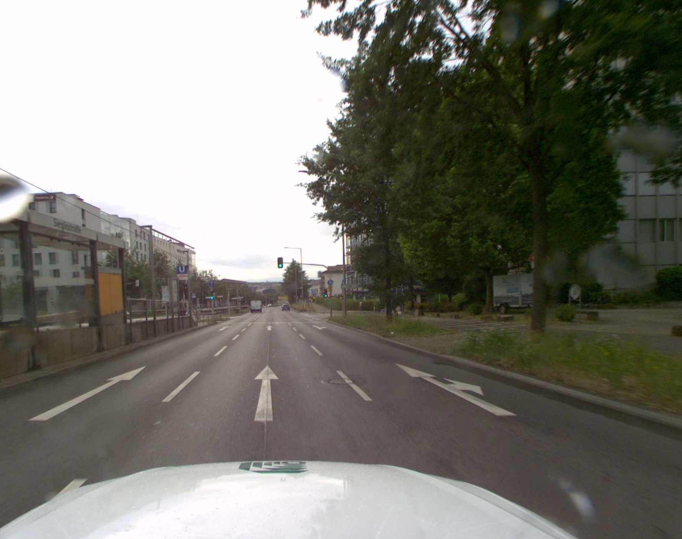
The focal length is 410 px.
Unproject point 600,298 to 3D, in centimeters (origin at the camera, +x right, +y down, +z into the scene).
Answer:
(1732, 221, 3207)

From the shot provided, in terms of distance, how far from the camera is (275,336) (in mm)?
18593

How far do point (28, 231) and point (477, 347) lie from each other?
11.2 m

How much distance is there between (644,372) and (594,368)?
2.77 feet

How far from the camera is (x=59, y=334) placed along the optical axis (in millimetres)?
9169

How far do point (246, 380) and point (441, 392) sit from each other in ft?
11.6

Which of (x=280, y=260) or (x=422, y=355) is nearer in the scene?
(x=422, y=355)

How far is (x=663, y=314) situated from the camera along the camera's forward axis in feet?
78.9

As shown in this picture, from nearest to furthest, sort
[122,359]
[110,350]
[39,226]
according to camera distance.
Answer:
[39,226] → [122,359] → [110,350]

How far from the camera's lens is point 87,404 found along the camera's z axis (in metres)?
5.60

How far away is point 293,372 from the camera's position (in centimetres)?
882

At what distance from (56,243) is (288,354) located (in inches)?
279

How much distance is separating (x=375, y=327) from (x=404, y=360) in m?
10.5

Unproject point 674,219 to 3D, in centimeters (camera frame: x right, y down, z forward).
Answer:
(2353, -332, 3537)

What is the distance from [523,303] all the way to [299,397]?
938 inches

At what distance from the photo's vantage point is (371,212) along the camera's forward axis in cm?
2134

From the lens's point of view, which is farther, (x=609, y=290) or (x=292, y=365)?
(x=609, y=290)

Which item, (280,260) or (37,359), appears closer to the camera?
(37,359)

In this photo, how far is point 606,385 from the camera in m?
7.08

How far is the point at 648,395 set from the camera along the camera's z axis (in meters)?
6.38

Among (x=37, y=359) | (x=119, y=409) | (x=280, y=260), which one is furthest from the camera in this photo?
(x=280, y=260)

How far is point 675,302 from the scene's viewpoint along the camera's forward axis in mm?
29550

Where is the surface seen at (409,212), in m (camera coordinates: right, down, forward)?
(3.08, -2.68, 21.50)
